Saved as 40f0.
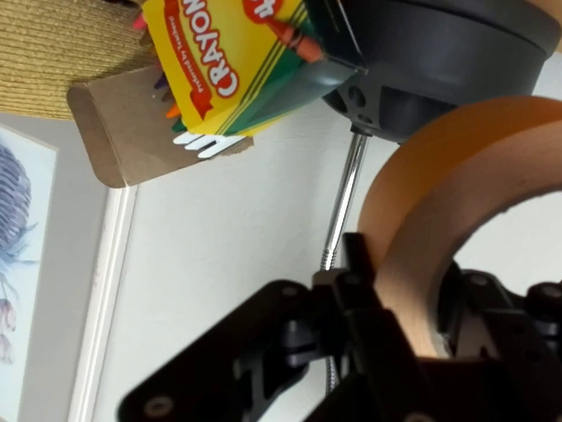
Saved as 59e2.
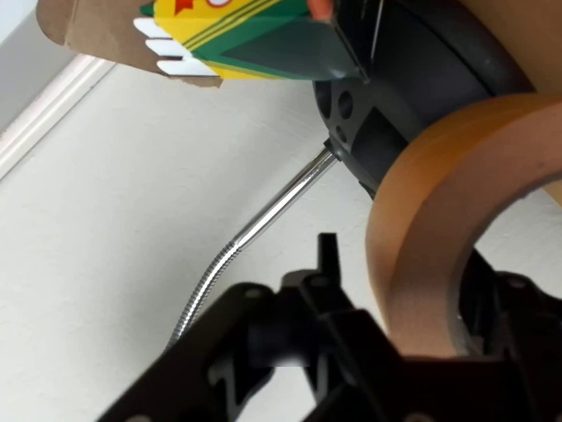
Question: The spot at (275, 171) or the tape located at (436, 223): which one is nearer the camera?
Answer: the tape located at (436, 223)

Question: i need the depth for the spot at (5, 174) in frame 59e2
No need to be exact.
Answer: approx. 50 cm

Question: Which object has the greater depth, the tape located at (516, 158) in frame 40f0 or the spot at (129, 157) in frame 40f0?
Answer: the spot at (129, 157) in frame 40f0

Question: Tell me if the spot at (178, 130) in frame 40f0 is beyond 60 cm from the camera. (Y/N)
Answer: N

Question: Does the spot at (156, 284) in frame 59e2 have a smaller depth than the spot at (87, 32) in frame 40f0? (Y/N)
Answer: N

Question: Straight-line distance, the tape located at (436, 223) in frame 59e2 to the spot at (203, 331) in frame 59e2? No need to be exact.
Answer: approx. 7 cm

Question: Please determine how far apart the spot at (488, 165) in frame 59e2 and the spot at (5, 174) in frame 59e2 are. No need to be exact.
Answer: approx. 53 cm

